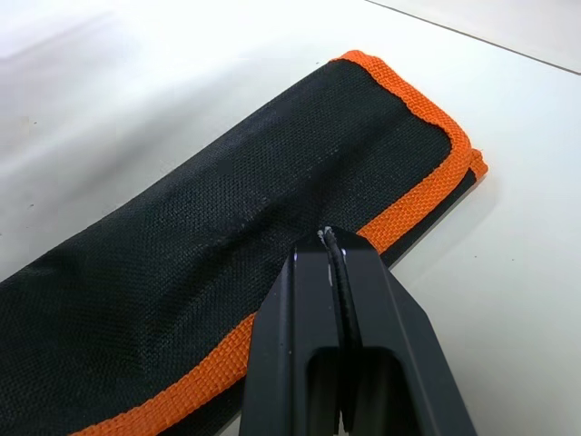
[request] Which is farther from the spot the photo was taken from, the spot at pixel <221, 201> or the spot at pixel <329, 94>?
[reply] The spot at pixel <329, 94>.
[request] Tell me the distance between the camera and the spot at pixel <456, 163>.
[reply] 11.6 centimetres.
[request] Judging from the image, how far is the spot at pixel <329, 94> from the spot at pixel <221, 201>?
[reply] 5.7 centimetres.
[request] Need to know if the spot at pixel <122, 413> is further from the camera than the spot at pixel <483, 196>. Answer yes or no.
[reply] No.
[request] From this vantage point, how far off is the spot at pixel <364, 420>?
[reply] 6.1 centimetres.
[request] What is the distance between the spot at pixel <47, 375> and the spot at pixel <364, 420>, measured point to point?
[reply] 8.0 centimetres.
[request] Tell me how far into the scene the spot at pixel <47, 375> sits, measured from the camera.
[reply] 8.9 centimetres.
